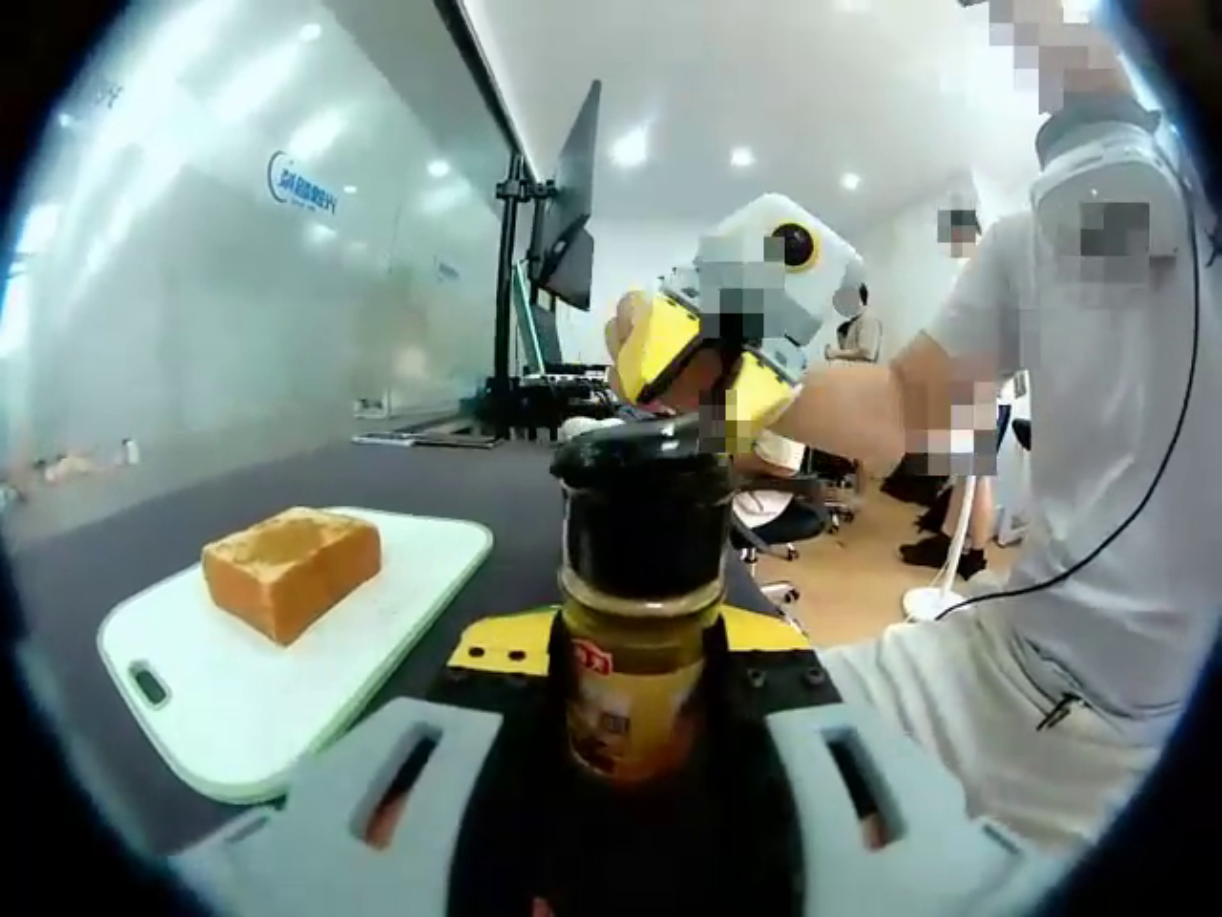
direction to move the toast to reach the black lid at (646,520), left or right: right
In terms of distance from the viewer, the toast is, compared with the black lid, farther.
